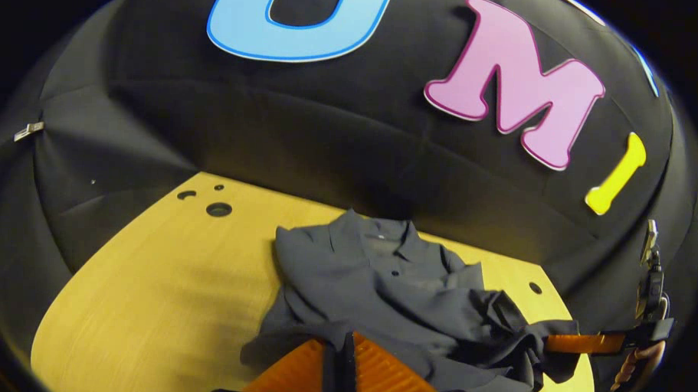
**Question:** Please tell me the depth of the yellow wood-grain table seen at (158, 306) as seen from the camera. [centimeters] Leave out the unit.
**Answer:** 21.7

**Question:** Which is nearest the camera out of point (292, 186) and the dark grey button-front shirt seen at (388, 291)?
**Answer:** dark grey button-front shirt seen at (388, 291)

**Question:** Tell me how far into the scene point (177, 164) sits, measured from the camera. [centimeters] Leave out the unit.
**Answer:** 52.9

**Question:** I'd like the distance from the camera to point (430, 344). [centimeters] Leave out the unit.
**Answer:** 25.6

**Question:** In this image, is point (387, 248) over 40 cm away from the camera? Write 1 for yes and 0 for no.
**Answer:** 1

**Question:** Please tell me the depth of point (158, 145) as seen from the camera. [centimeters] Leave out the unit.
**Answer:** 47.3

